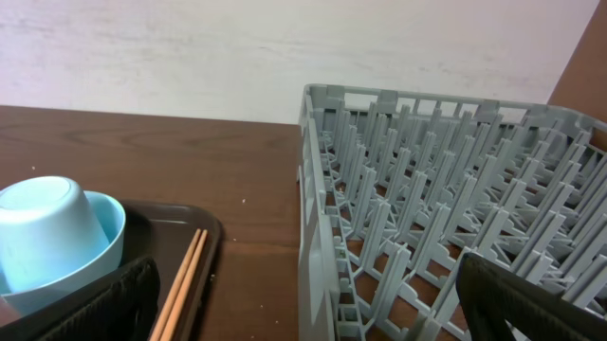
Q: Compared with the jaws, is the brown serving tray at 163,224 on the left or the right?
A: left
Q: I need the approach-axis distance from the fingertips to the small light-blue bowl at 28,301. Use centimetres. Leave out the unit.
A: 7.9
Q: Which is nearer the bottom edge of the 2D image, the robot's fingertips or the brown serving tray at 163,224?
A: The robot's fingertips
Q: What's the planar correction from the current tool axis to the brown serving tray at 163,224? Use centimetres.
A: left by 15.4, then down by 12.6
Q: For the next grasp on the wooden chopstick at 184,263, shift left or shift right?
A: left
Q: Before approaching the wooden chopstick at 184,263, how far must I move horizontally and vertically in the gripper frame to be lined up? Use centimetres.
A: left by 11.1, then down by 13.0
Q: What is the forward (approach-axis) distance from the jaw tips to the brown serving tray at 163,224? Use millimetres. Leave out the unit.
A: 213
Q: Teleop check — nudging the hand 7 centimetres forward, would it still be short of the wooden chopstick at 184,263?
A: Yep
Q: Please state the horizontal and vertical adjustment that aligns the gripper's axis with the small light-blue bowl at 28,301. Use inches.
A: left by 7.3, then down by 3.9
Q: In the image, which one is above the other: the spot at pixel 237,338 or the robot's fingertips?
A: The robot's fingertips
